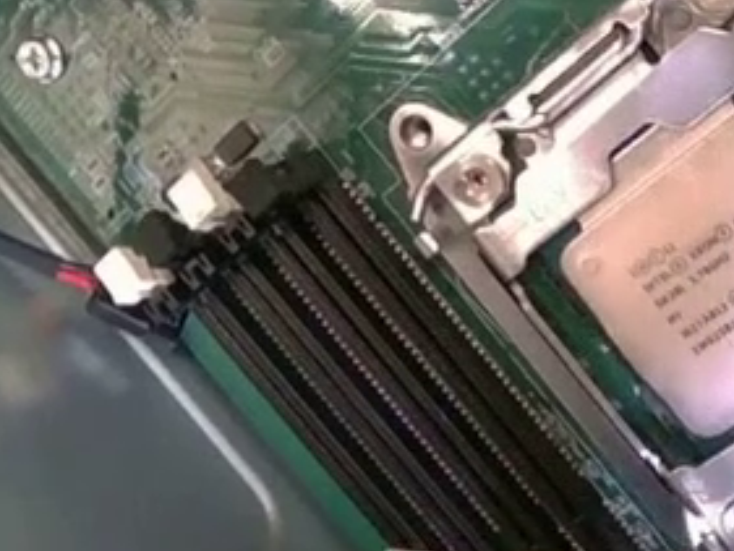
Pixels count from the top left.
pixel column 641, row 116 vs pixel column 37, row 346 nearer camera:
Pixel column 641, row 116
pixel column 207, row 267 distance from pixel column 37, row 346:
3.1 centimetres
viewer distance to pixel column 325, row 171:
17.5 centimetres
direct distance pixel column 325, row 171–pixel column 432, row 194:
1.9 centimetres
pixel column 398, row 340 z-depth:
18.0 centimetres
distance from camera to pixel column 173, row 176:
19.0 centimetres
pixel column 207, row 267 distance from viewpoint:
17.7 centimetres
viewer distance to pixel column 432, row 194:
16.8 centimetres
